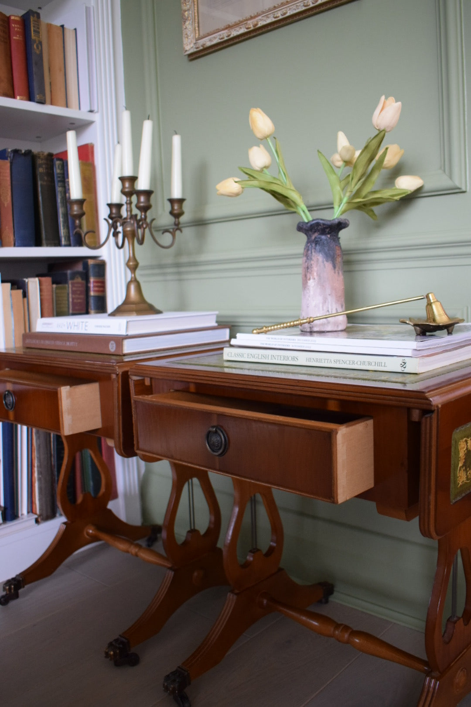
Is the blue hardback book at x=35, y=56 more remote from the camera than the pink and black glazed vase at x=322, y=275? yep
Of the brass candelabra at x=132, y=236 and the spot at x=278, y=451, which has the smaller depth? The closer one is the spot at x=278, y=451.
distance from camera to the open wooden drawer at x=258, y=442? I'd estimate 1.32 m.
